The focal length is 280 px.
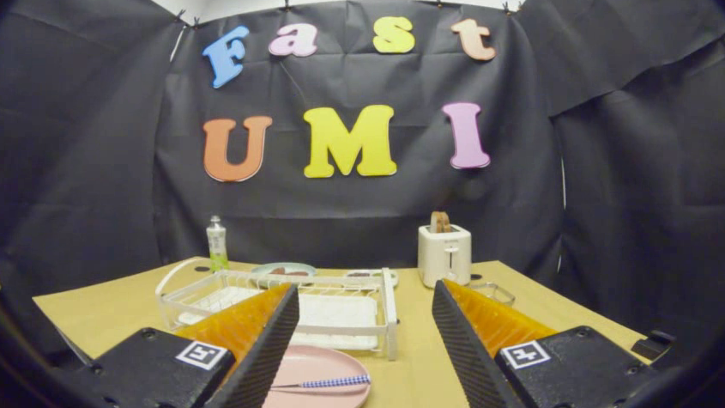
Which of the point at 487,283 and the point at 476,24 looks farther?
the point at 476,24

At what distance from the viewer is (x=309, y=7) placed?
1022mm

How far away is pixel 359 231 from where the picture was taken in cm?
102.2

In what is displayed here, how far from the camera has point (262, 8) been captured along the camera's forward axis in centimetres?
106.4

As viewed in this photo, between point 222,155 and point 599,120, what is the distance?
58.17 inches

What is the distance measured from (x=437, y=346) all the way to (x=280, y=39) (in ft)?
4.552

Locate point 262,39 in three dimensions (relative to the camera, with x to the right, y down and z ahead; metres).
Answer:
(-0.485, -0.874, 1.023)

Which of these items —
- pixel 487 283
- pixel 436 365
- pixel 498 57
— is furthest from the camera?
pixel 498 57

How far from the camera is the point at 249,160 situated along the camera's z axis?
1032 mm

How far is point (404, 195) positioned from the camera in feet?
3.353

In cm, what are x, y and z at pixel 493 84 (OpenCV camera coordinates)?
(56.9, -57.8, 98.8)

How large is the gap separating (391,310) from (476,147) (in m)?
0.881

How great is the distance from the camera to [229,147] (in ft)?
3.372

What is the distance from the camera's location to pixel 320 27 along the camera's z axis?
103.1 cm

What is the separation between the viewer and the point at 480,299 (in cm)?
11.2

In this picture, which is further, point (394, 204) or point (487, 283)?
point (394, 204)

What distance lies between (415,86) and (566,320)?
1079 millimetres

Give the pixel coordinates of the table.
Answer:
[413,394]
